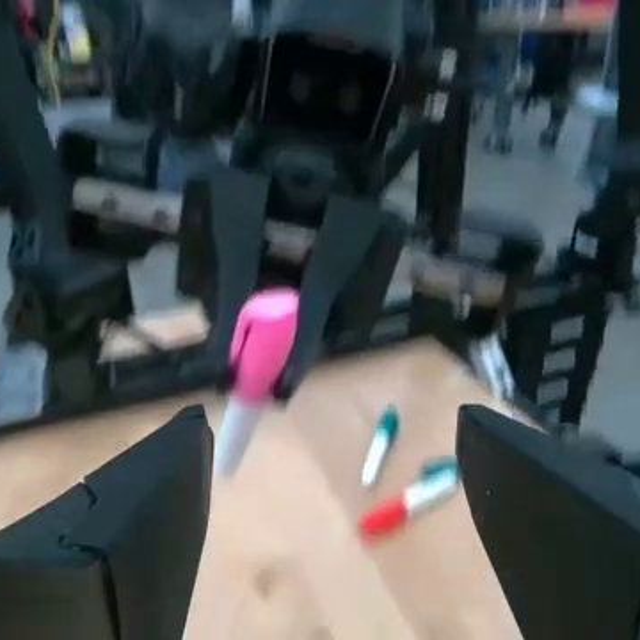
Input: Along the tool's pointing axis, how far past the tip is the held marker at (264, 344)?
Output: 43 millimetres
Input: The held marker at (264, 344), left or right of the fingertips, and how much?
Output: Left: 14 millimetres
